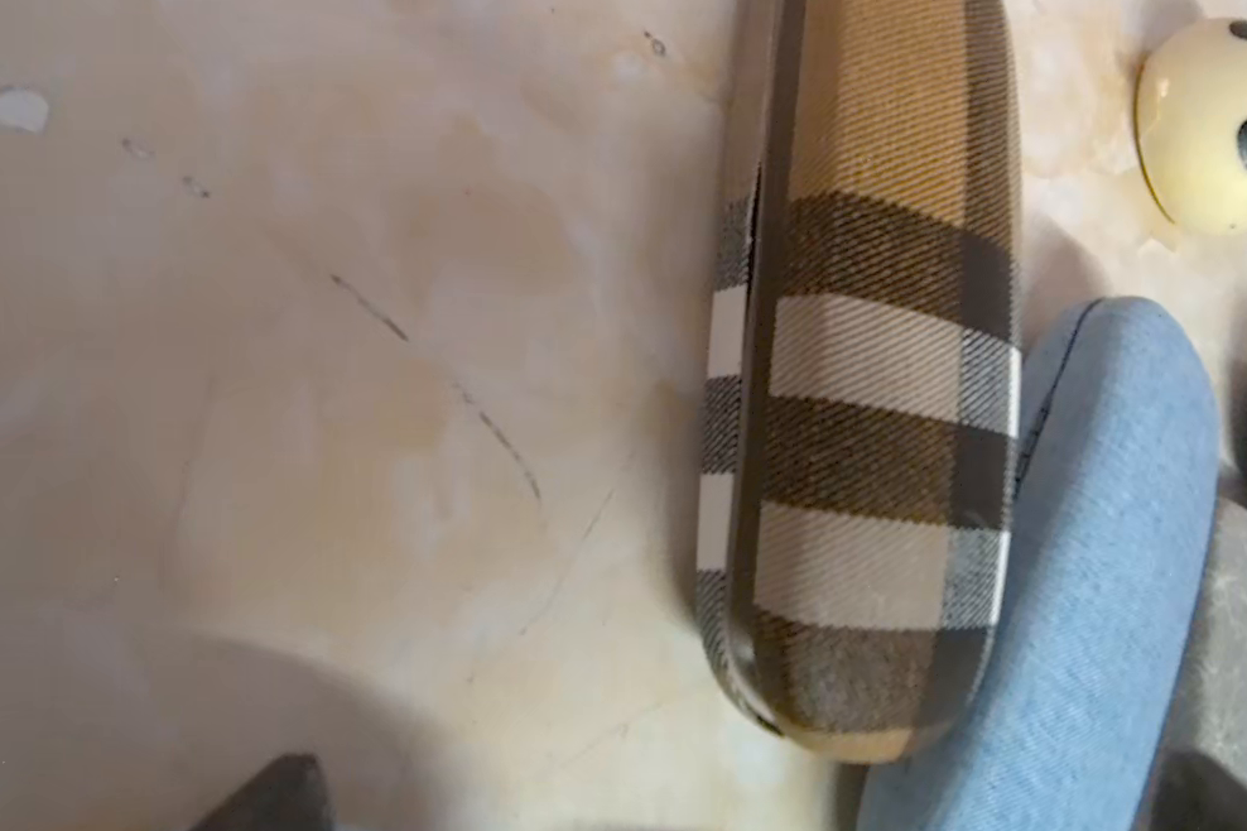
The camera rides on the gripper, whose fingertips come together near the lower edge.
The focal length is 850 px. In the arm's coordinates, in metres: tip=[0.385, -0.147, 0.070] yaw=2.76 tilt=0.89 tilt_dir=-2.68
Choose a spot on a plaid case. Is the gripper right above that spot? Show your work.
Plaid case: pixel (861, 361)
Spot straight below the gripper: (511, 693)
Offset right in the picture ≈ 0.039 m
Offset up in the picture ≈ 0.050 m
Picture right, in the arm's axes = (cos(yaw), sin(yaw)) = (cos(2.76), sin(2.76)) = (-0.928, 0.372)
Picture up, in the arm's axes = (-sin(yaw), cos(yaw)) = (-0.372, -0.928)
Move = offset right · picture right + offset up · picture up = 0.039 · (-0.928, 0.372) + 0.050 · (-0.372, -0.928) = (-0.055, -0.032) m
Target = tip + move = (0.385, -0.147) + (-0.055, -0.032) = (0.330, -0.179) m
Length of the move = √((-0.055)² + (-0.032)²) = 0.064 m
Lined up (within 0.02 m)? 0.064 ≥ 0.02, so no
